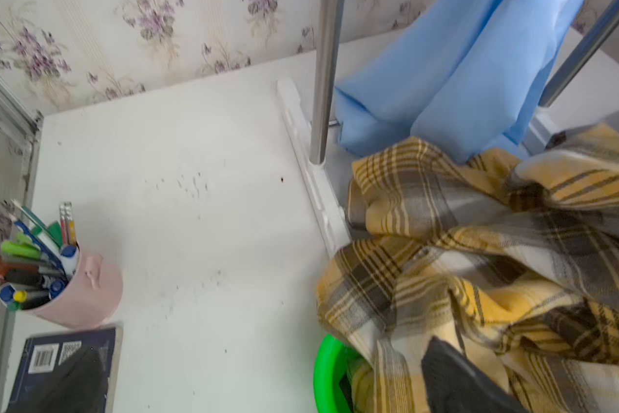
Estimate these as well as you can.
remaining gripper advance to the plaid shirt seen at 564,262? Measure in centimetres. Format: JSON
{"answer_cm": 15}
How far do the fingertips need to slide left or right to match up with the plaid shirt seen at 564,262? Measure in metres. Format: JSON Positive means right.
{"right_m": 0.24}
